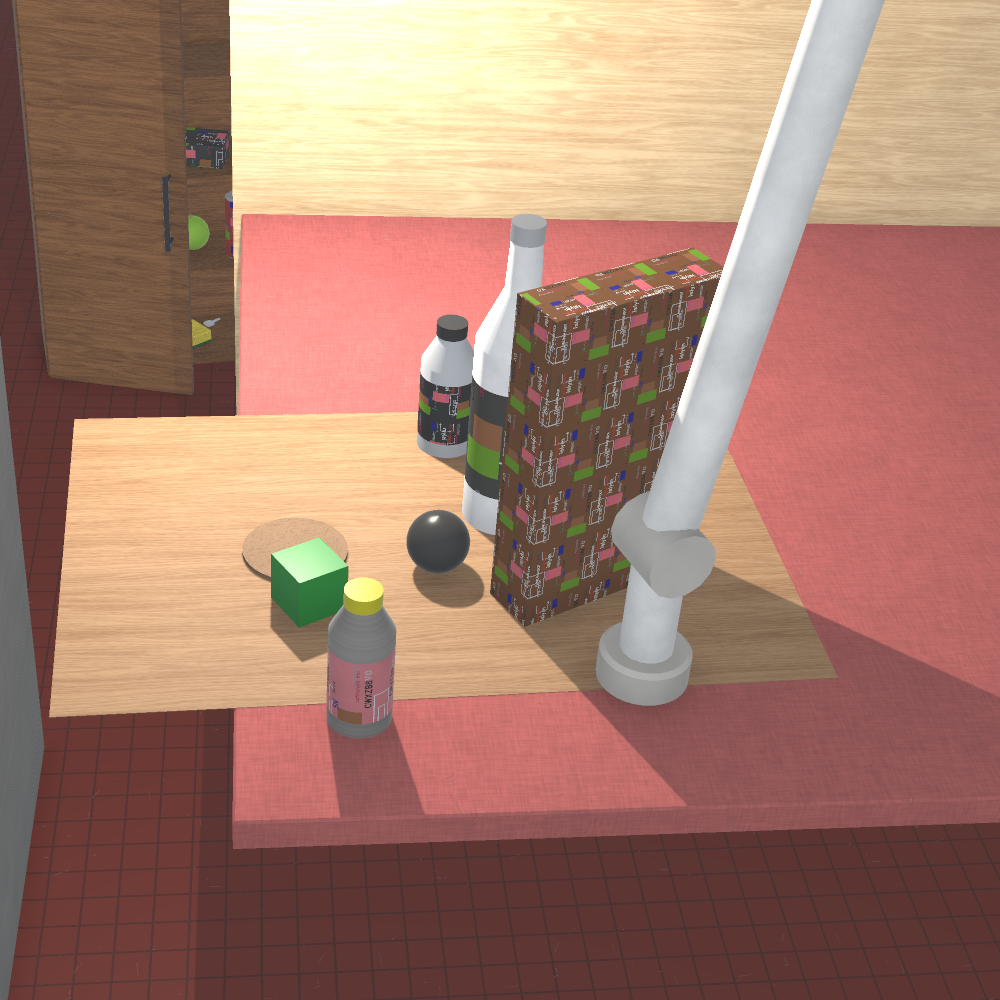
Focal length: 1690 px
- the spot at pixel 203,117 behind the bottle seen at 445,390 (depth): 1.77 metres
- real distance the spot at pixel 203,117 to the ball seen at 438,541: 2.15 metres
- the cube seen at 308,581 to the bottle seen at 445,390 dist: 0.29 metres
- sensor-to-cube seen at 308,581 distance: 1.41 metres
- sensor-to-ball seen at 438,541 distance: 1.47 metres
- estimated depth of the spot at pixel 668,163: 2.10 metres
